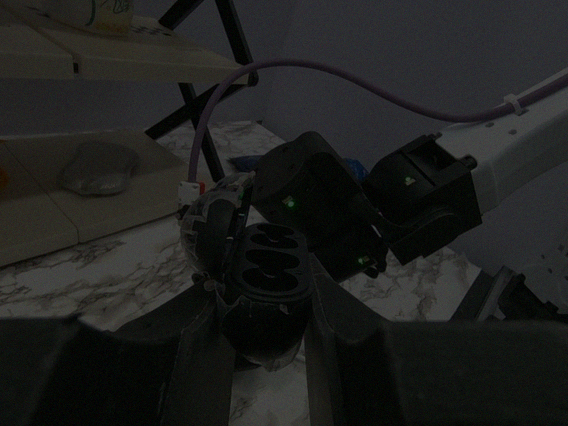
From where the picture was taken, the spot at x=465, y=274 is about sixty-eight centimetres away.
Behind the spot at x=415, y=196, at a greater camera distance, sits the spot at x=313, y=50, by sixty-four centimetres.
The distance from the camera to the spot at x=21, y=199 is forty-four centimetres.
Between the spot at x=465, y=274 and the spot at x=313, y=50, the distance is sixty-five centimetres.
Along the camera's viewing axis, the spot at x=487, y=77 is sixty-seven centimetres out.
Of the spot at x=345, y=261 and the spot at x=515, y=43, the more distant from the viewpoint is the spot at x=515, y=43.
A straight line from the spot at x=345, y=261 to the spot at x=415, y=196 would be seven centimetres long.
